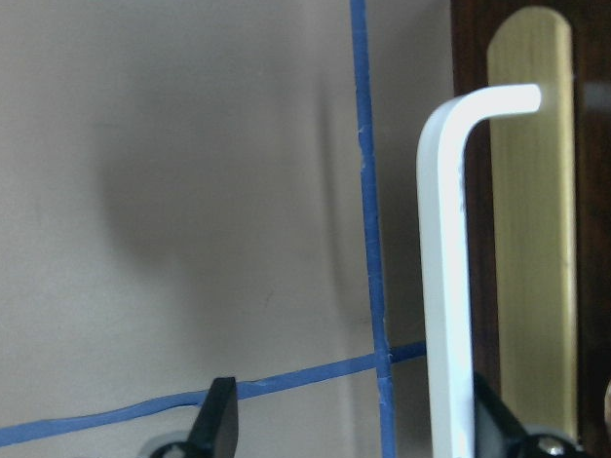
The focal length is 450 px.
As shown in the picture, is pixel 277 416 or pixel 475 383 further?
pixel 277 416

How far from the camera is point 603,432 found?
153 millimetres

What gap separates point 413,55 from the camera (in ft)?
0.936

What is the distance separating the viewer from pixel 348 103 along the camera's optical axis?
0.275 metres

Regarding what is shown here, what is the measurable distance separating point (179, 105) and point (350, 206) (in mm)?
116

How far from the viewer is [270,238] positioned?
27.0 centimetres

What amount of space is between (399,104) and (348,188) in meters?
0.063

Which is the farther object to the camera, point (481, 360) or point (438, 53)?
point (438, 53)

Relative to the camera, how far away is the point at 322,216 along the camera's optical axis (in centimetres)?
27.8

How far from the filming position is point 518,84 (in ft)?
0.538

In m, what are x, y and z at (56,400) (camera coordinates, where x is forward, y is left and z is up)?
(0.245, 0.135, -0.093)

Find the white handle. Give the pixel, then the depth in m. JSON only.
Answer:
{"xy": [444, 288], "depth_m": 0.142}

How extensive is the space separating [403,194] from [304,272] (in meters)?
0.082

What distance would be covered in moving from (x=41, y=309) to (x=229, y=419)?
15.1 centimetres

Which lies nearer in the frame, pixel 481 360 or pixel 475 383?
pixel 475 383

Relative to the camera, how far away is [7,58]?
0.223 metres

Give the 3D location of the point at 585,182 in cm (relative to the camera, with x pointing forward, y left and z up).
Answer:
(14.8, -9.3, 1.5)

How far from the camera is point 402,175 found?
29.1 centimetres
